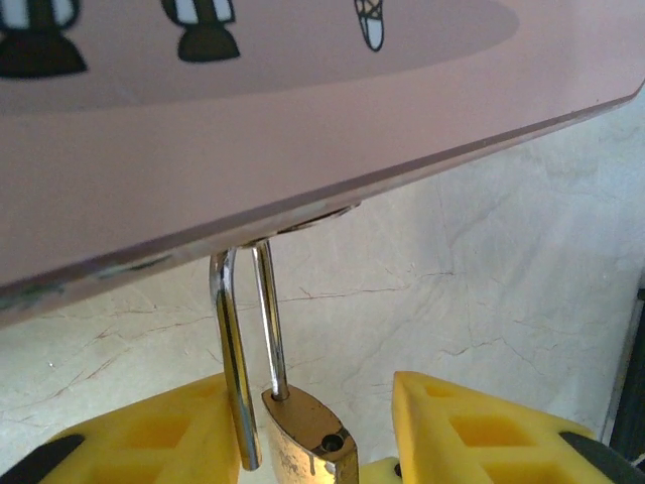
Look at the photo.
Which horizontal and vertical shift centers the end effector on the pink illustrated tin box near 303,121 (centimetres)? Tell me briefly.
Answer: The offset is 0.2 centimetres to the left and 6.5 centimetres up.
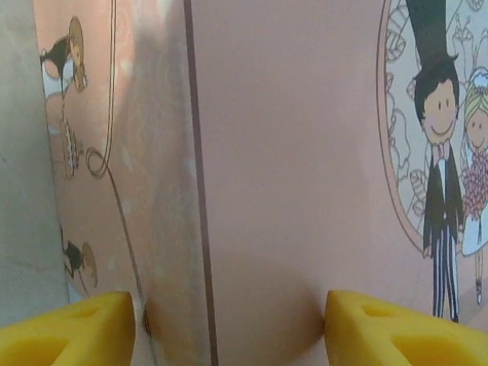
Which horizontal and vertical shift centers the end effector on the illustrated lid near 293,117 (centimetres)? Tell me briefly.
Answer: The offset is 1.4 centimetres to the right and 4.1 centimetres up.
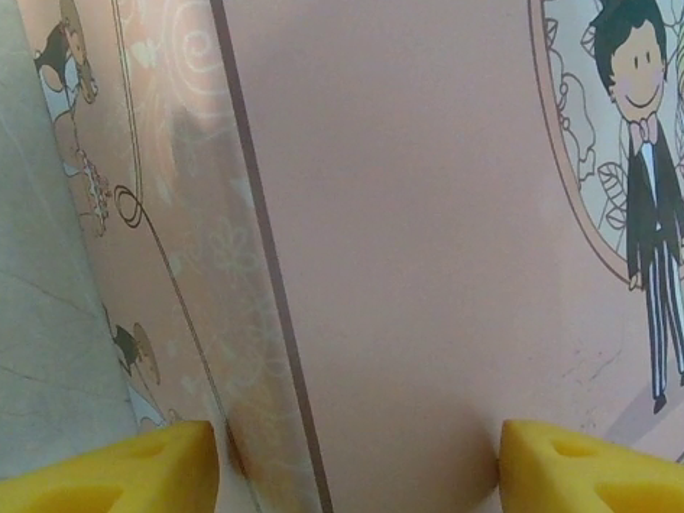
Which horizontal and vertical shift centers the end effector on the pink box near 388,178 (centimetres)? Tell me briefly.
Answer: The offset is 0.4 centimetres to the right and 4.4 centimetres up.
